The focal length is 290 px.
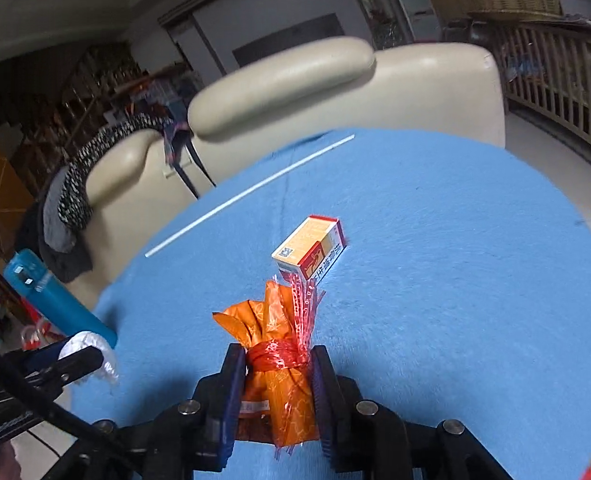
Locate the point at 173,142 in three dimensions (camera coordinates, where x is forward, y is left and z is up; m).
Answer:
(0.775, 0.351, 0.297)

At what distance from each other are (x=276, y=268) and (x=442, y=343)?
0.240 m

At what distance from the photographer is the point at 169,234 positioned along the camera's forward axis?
0.644 meters

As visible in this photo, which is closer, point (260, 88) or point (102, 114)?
point (260, 88)

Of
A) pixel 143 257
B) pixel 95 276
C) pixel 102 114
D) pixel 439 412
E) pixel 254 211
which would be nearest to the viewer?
pixel 439 412

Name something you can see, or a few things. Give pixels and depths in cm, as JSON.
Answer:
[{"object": "orange wrapper", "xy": [276, 358], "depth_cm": 11.7}, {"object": "white ball", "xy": [88, 343], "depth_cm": 17.8}]

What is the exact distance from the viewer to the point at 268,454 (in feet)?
0.666

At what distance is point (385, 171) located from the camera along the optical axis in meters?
0.499

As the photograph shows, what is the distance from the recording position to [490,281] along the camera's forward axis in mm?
253

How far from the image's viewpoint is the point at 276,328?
129 millimetres

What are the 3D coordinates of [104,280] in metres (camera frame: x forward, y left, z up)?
(1.206, 0.934, -0.176)

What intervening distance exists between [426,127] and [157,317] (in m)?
0.762

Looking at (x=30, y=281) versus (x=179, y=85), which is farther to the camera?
(x=179, y=85)

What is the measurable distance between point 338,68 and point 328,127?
0.166 meters

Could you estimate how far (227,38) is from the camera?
3682 millimetres

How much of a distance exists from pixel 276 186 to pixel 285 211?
0.120 meters

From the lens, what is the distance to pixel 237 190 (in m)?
0.677

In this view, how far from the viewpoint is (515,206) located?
0.315m
